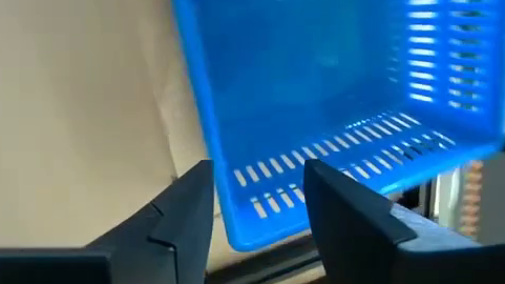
Input: How long is a straight line from the fingertips to the blue basket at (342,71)? No need to be exact.
Output: 153 mm.
